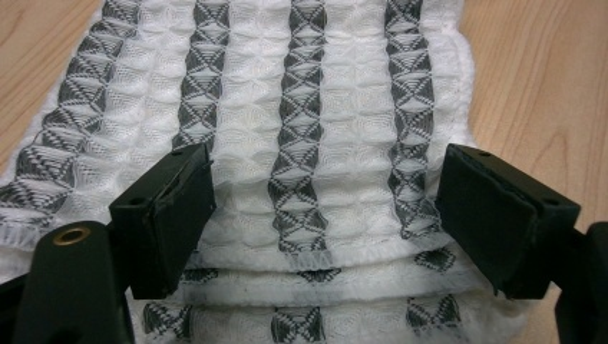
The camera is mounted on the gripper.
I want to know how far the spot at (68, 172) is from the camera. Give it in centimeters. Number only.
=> 9.7
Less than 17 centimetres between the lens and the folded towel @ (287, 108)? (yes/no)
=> yes
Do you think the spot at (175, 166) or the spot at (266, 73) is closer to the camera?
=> spot at (175, 166)
